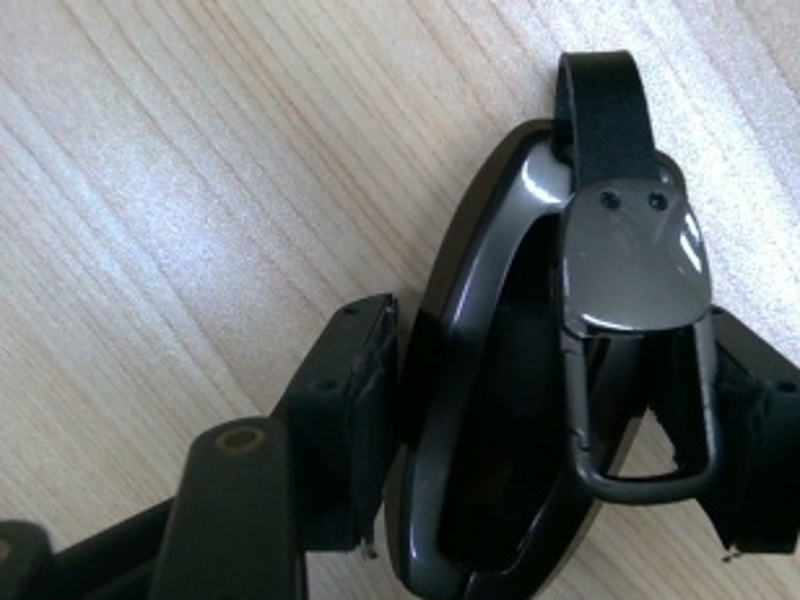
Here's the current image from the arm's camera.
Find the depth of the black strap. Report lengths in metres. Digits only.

0.074

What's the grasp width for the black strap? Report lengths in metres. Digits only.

0.012

